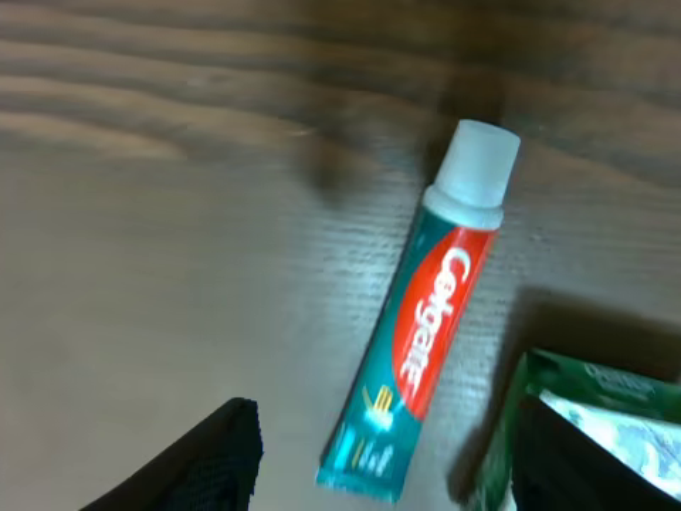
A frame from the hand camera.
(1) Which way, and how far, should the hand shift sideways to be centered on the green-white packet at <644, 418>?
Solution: That's 7.6 cm right.
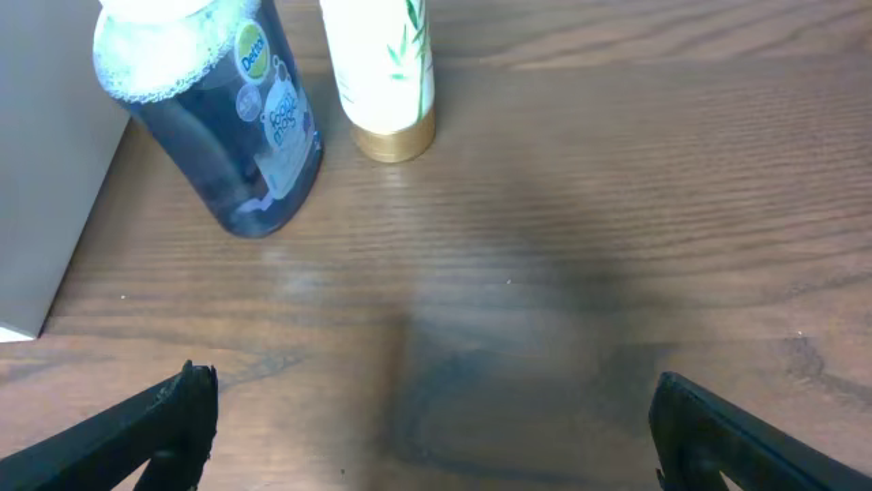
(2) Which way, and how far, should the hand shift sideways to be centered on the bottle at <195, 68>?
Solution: That's 8.2 cm left.
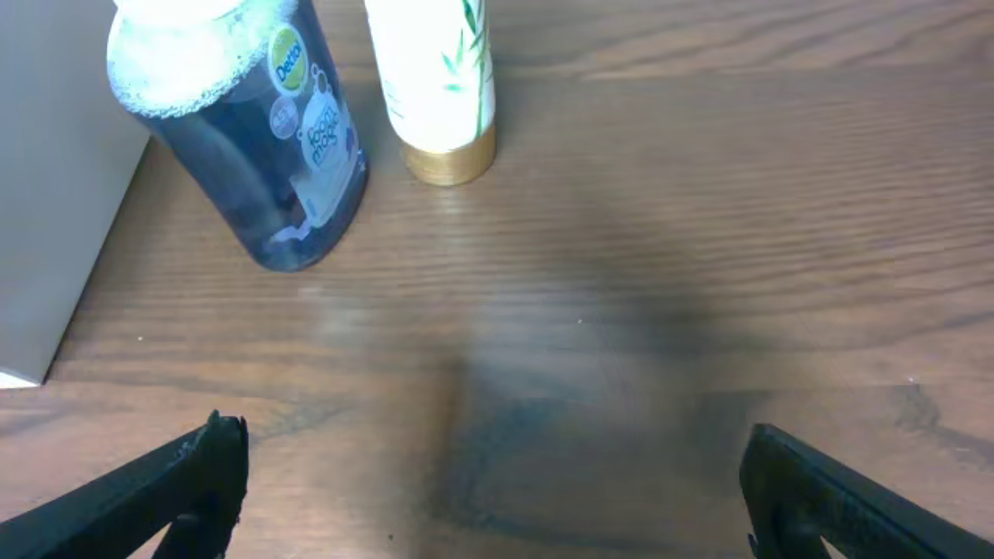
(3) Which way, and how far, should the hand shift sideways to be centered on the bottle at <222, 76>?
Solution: That's 8.2 cm left.
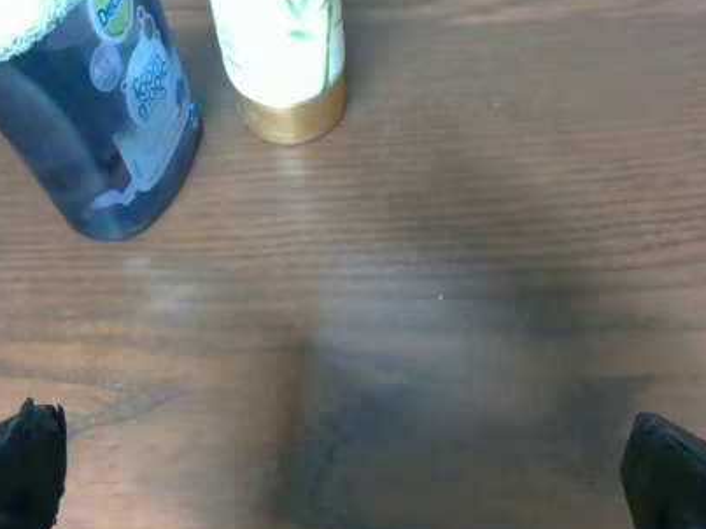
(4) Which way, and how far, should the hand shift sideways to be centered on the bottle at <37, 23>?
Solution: That's 8.2 cm left.
